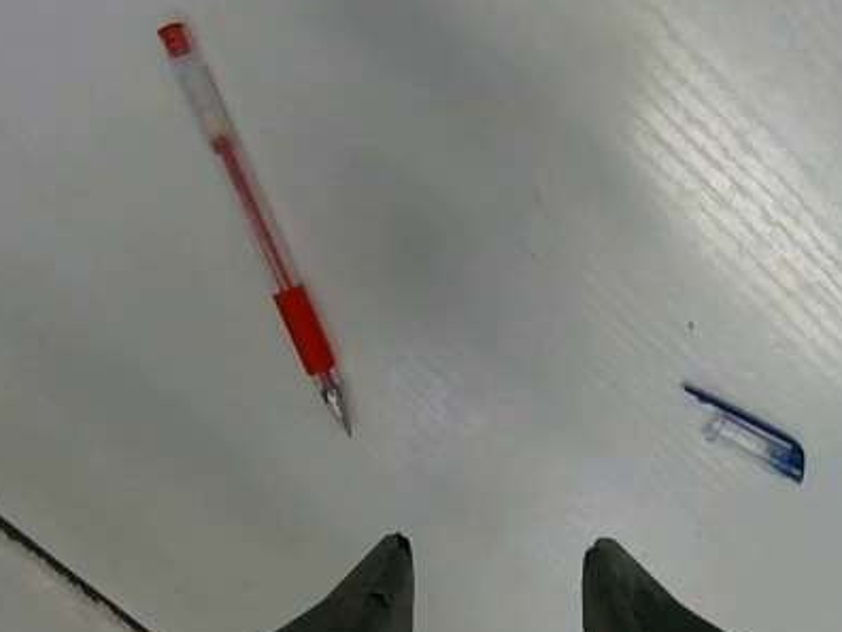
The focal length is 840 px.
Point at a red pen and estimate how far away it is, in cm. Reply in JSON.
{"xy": [292, 296], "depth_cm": 27.6}
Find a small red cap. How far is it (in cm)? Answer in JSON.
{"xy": [173, 35], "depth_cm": 24.9}
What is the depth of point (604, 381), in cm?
28.0
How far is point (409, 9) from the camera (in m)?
0.243
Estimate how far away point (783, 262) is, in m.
0.260
